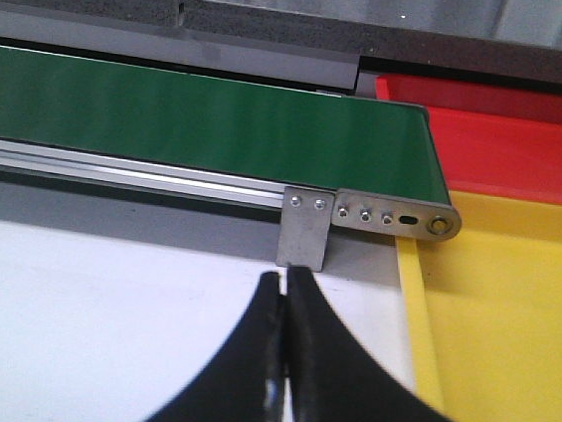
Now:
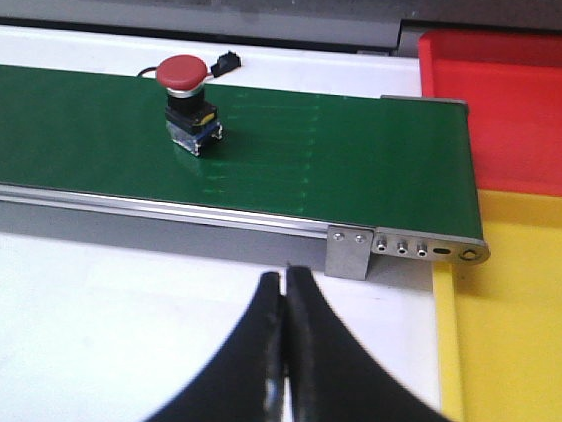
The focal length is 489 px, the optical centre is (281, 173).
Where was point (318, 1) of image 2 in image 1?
[281, 31]
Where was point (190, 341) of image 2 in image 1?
[105, 322]
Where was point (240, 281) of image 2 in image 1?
[175, 265]
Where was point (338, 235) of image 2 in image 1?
[295, 199]
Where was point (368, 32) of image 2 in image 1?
[327, 70]
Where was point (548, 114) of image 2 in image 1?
[502, 149]
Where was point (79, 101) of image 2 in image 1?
[17, 69]
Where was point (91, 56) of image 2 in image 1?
hidden
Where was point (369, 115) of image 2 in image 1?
[330, 108]
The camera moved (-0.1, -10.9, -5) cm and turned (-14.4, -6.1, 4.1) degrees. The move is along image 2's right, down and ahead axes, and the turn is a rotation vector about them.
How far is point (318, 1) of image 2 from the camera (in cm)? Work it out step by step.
Same point in image 1: (281, 31)
Lens distortion: small
With the camera's turn undone = (281, 31) rotated by (14.4, 6.1, -4.1) degrees = (320, -119)
Shift in y = -119 - 1 = -120 px
Pixels from centre = -119 - 173 = -292 px
Depth = (focal length * move down - pixels from centre * move ahead) / shift = (489 * (-10.9) - (-292) * (-5)) / (-120) = (-5330.1 - 1460) / (-120) = -6790.1 / (-120) = 56.6 cm
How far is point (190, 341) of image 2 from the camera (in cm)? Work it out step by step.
Same point in image 1: (105, 322)
Lens distortion: small
With the camera's turn undone = (105, 322) rotated by (14.4, 6.1, -4.1) degrees = (174, 202)
Shift in y = 202 - 341 = -139 px
Pixels from centre = 202 - 173 = 29 px
Depth = (focal length * move down - pixels from centre * move ahead) / shift = (489 * (-10.9) - 29 * (-5)) / (-139) = (-5330.1 - (-145)) / (-139) = -5185.1 / (-139) = 37.3 cm
